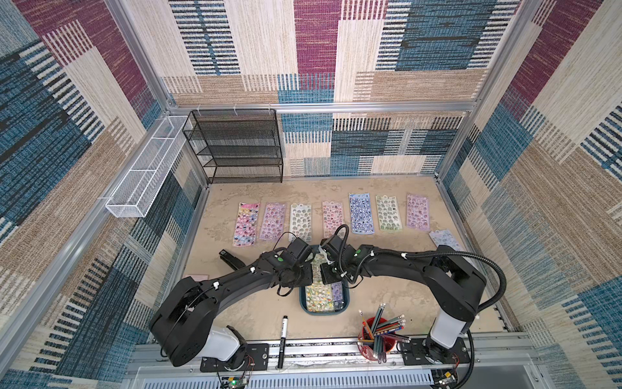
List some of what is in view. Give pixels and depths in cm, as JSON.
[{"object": "aluminium base rail", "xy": [326, 365], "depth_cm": 74.0}, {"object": "black wire shelf rack", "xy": [232, 146], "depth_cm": 111.8}, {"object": "white wire mesh basket", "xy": [136, 193], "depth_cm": 72.1}, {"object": "red pencil cup", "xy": [375, 338], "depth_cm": 71.6}]
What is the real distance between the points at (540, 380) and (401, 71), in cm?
104.9
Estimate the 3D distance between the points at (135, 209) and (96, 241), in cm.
13.0
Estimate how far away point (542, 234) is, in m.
0.713
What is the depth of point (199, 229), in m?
1.058
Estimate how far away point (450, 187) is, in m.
1.200
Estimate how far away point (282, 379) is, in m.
0.719
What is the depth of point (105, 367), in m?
0.664
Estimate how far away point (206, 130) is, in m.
1.037
